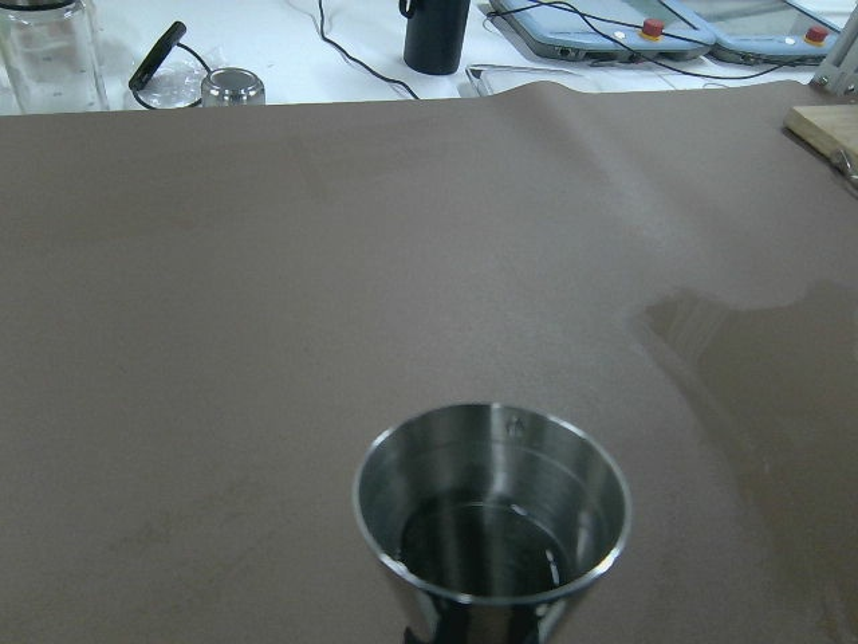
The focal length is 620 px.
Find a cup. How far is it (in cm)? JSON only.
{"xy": [436, 20], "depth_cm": 72.0}
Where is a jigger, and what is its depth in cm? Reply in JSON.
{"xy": [492, 509], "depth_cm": 20.7}
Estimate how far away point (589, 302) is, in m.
0.34
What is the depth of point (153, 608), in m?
0.20
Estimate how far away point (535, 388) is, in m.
0.29
